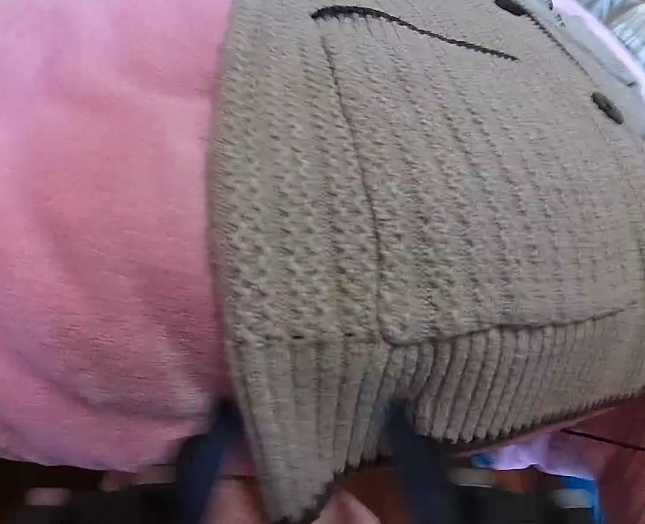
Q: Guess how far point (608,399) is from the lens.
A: About 11.6 centimeters
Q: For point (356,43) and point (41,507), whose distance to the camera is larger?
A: Point (356,43)
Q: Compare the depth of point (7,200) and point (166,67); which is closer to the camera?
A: Point (7,200)
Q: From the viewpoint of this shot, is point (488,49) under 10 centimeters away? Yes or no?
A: No
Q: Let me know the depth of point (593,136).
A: About 16.8 centimeters
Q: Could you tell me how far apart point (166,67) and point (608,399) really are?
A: About 23.4 centimeters
